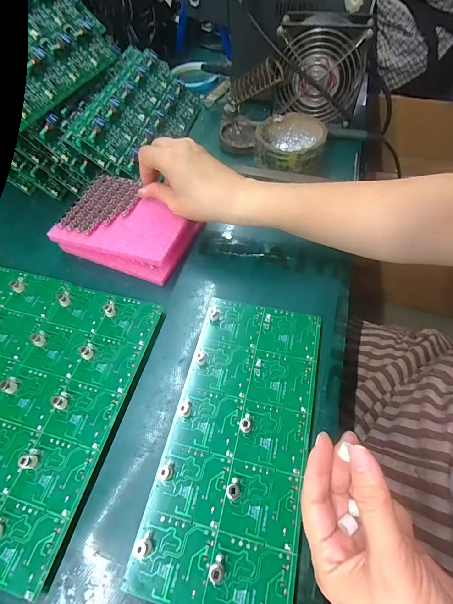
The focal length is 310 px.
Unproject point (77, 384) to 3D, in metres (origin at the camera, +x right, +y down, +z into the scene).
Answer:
(-0.131, 0.072, 0.272)

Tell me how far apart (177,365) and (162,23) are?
0.59m

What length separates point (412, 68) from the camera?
0.86 meters

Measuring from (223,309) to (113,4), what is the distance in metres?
0.55

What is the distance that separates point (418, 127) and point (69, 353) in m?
1.13

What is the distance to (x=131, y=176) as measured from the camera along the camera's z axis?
0.40m

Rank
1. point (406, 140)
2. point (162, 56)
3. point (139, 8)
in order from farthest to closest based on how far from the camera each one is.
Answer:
point (406, 140)
point (162, 56)
point (139, 8)

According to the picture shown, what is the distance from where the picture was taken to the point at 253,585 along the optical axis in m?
0.20

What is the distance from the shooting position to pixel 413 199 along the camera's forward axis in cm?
28.2

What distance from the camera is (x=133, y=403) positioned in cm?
27.1

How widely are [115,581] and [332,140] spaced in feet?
1.80

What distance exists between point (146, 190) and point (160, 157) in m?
0.06

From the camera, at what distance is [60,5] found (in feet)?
1.25

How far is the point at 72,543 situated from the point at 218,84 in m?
0.67

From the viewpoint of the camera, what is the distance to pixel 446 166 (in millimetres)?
1009

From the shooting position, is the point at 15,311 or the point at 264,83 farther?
the point at 264,83

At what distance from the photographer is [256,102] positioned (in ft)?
1.66

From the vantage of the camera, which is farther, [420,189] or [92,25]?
[92,25]

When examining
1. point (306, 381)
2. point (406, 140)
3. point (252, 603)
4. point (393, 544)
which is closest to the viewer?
point (393, 544)

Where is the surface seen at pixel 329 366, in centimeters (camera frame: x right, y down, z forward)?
(9.4, 5.9, 28.2)

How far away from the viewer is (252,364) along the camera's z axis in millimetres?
276

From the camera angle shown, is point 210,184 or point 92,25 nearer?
point 210,184

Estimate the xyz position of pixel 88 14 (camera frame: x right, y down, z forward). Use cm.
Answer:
(-18.2, -37.8, 40.7)
